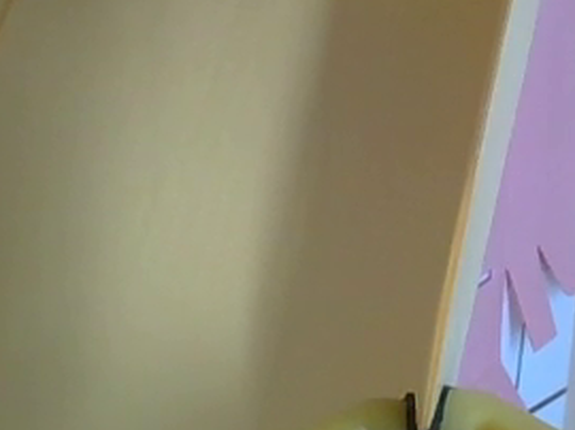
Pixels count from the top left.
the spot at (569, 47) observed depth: 44.2 centimeters
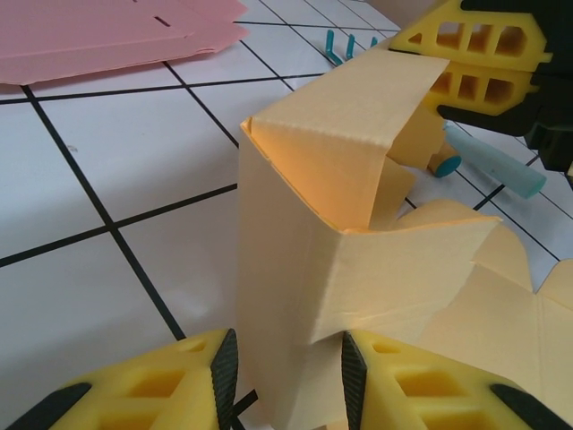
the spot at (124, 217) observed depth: 17.4 centimeters
